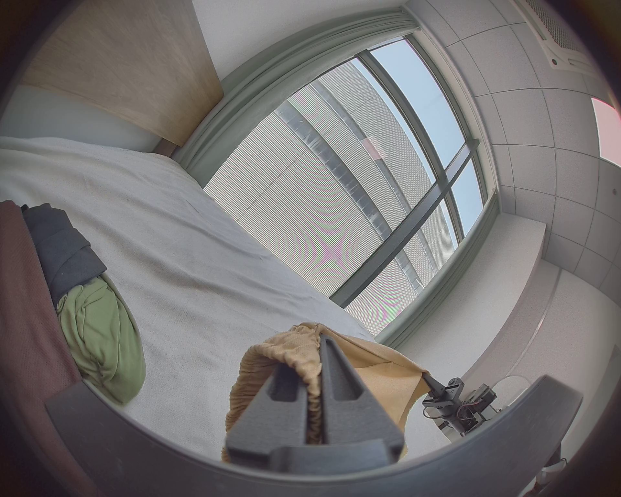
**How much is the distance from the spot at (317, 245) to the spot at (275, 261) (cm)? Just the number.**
44

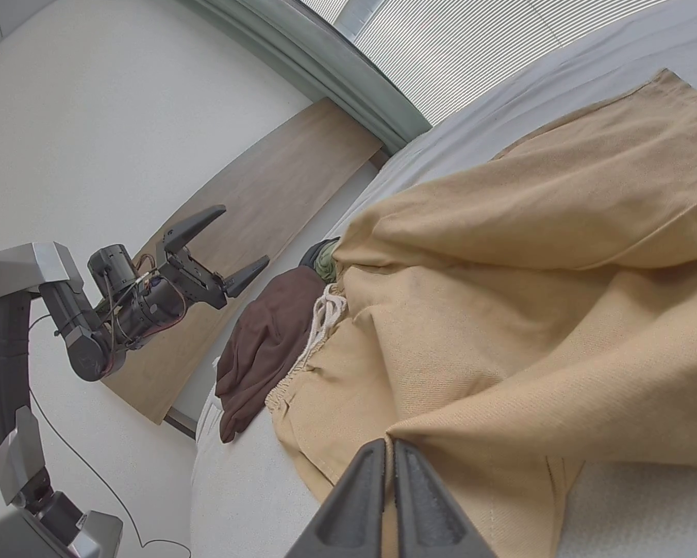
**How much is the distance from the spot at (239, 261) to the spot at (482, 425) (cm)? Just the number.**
96

